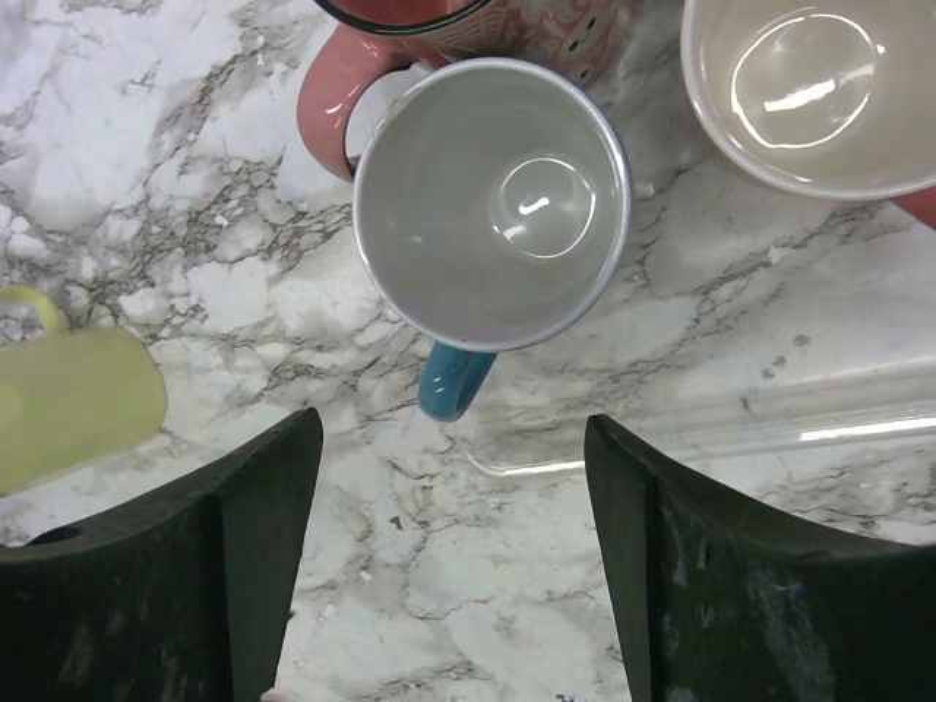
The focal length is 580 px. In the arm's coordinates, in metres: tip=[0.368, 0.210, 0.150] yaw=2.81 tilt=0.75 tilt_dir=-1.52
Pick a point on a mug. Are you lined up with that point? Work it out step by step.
Mug: at (492, 205)
Going straight down, the gripper lands at: (555, 345)
Offset right in the image: about -0.029 m
Offset up in the image: about 0.066 m
Image right, in the arm's axes = (cos(yaw), sin(yaw)) = (cos(2.81), sin(2.81)) = (-0.946, 0.326)
Image up, in the arm's axes = (-sin(yaw), cos(yaw)) = (-0.326, -0.946)
Move = offset right * image right + offset up * image up = -0.029 * (-0.946, 0.326) + 0.066 * (-0.326, -0.946) = (0.006, -0.072) m
New position = tip + move = (0.368, 0.210) + (0.006, -0.072) = (0.374, 0.138) m
Distance to move = sqrt(0.006^2 + (-0.072)^2) = 0.072 m
Lined up (within 0.02 m)? 0.072 >= 0.02, so no
